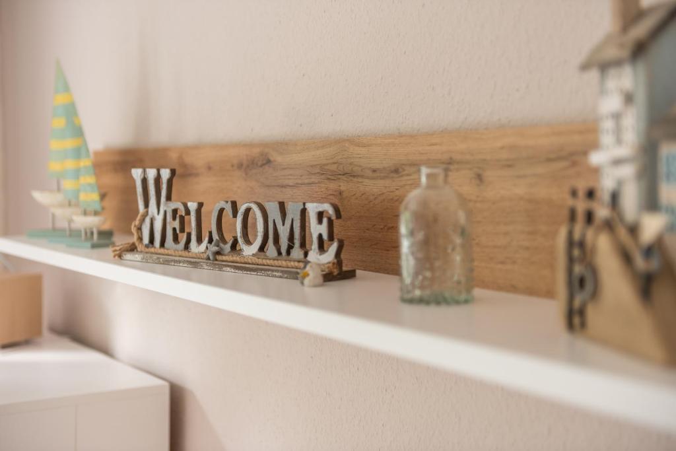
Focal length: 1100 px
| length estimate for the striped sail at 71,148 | 0.22 meters |
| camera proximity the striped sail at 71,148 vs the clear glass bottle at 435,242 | The clear glass bottle |
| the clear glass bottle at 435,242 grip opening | 0.07 meters |
